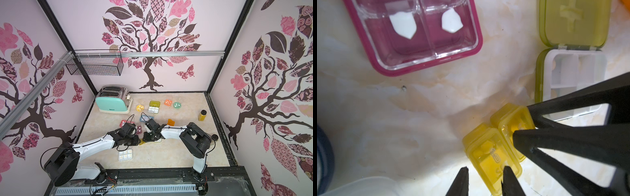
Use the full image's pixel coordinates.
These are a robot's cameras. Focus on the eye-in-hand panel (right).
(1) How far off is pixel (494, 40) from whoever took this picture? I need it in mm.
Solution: Roughly 114 mm.
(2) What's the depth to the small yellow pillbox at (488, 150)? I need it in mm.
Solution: Looks like 98 mm.
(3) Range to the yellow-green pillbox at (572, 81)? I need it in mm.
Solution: Roughly 133 mm from the viewpoint.
